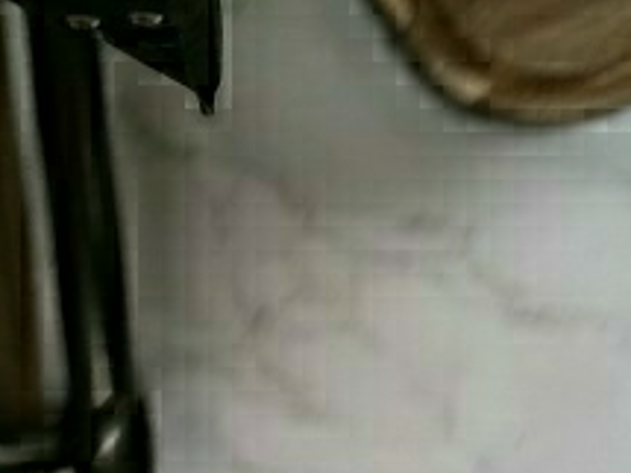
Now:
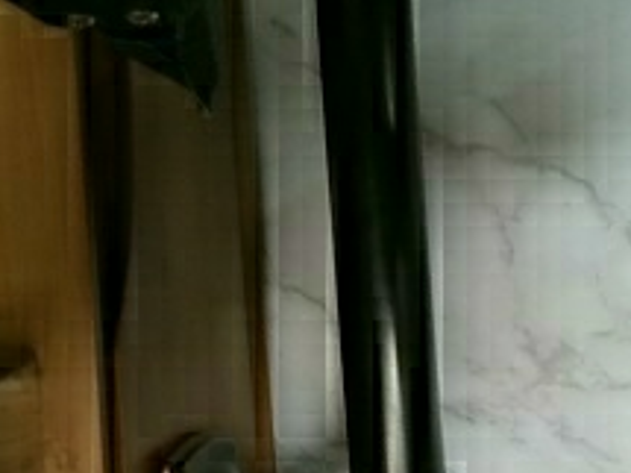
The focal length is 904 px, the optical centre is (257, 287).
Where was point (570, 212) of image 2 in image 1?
[268, 196]
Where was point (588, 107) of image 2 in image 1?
[279, 113]
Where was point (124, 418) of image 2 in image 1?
out of view
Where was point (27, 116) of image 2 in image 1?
out of view
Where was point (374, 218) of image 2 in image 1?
[77, 197]
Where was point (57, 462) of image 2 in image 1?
out of view
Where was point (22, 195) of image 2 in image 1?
out of view
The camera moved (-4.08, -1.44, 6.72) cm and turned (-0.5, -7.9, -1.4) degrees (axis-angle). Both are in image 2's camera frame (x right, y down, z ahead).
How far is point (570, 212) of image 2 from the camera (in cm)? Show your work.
Same point in image 1: (268, 196)
Lens distortion: small
Corrected for the turn = (268, 196) rotated by (0.5, 7.9, 1.4) degrees = (396, 189)
Shift in x = 396 - 570 = -174 px
Pixels from centre = 396 - 257 = 139 px
Depth = (focal length * move right - pixels from centre * move ahead) / shift = (904 * (-4.08) - 139 * 6.72) / (-174) = (-3688.32 - 934.08) / (-174) = -4622.4 / (-174) = 26.6 cm
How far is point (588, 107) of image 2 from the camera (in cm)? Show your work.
Same point in image 1: (279, 113)
Lens distortion: small
Corrected for the turn = (279, 113) rotated by (0.5, 7.9, 1.4) degrees = (410, 105)
Shift in x = 410 - 588 = -178 px
Pixels from centre = 410 - 257 = 153 px
Depth = (focal length * move right - pixels from centre * move ahead) / shift = (904 * (-4.08) - 153 * 6.72) / (-178) = (-3688.32 - 1028.16) / (-178) = -4716.48 / (-178) = 26.5 cm
